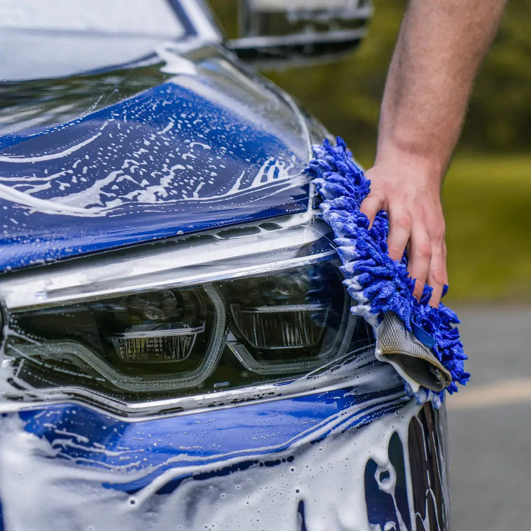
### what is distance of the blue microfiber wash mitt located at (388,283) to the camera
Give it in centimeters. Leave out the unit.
97.3

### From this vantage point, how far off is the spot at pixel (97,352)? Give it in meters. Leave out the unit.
0.930

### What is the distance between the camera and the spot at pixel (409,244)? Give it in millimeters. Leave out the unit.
1072

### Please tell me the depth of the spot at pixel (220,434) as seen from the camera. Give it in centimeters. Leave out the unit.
92.4

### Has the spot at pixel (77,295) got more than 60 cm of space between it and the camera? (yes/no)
Yes.

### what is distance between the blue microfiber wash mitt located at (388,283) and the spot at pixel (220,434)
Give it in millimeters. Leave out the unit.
197

